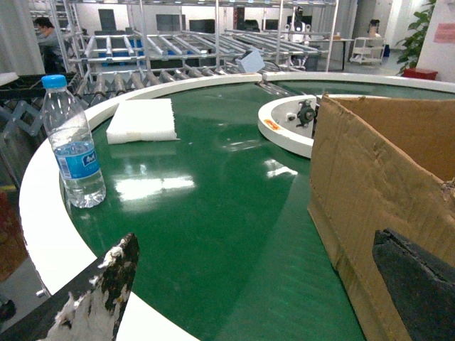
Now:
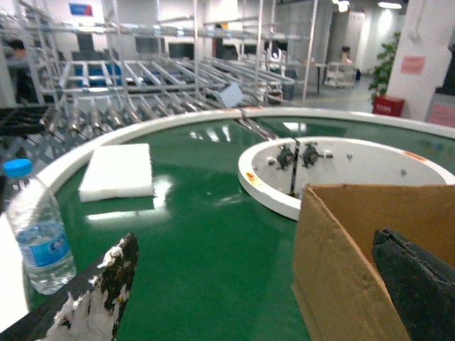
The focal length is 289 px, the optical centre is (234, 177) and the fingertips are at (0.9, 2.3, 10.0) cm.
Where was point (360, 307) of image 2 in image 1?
[371, 178]
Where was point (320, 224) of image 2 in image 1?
[336, 123]
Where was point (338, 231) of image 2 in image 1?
[352, 121]
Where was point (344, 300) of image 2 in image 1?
[356, 183]
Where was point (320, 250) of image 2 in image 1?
[335, 149]
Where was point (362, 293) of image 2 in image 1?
[373, 163]
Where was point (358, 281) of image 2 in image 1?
[370, 155]
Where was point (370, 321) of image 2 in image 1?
[380, 184]
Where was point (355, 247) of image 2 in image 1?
[367, 126]
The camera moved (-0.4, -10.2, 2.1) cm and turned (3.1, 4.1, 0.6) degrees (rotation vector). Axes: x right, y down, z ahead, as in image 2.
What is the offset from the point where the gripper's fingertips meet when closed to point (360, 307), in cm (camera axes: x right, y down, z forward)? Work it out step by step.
Same point in image 1: (371, 178)
Lens distortion: small
With the camera's turn undone = (371, 178) rotated by (-3.1, -4.1, -0.6) degrees = (347, 192)
Disparity in y = 192 - 307 = -115 px
Pixels from centre = 192 - 177 = 15 px
Depth = (focal length * move down - pixels from centre * move ahead) / disparity = (289 * (-10.2) - 15 * 2.1) / (-115) = (-2947.8 - 31.5) / (-115) = -2979.3 / (-115) = 25.9 cm
Right of the camera ~ 11.5 cm
Down from the camera ~ 11.8 cm
From the fingertips = (right, down, depth) - fingertips = (11.5, 11.8, 25.9) - (0.9, 2.3, 10.0) = (10.6, 9.5, 15.9) cm
Between the fingers? no
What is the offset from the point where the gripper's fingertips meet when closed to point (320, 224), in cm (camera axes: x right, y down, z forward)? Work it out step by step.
Same point in image 1: (336, 123)
Lens distortion: small
With the camera's turn undone = (336, 123) rotated by (-3.1, -4.1, -0.6) degrees = (312, 139)
Disparity in y = 139 - 224 = -85 px
Pixels from centre = 139 - 177 = -38 px
Depth = (focal length * move down - pixels from centre * move ahead) / disparity = (289 * (-10.2) - (-38) * 2.1) / (-85) = (-2947.8 - (-79.8)) / (-85) = -2868 / (-85) = 33.7 cm
Right of the camera = (x - centre x) * depth / focal length = (320 - 234) * 33.7 / 289 = 10.0 cm
Down from the camera = (y - centre y) * depth / focal length = (224 - 177) * 33.7 / 289 = 5.5 cm
From the fingertips = (right, down, depth) - fingertips = (10.0, 5.5, 33.7) - (0.9, 2.3, 10.0) = (9.1, 3.2, 23.7) cm
Between the fingers? no
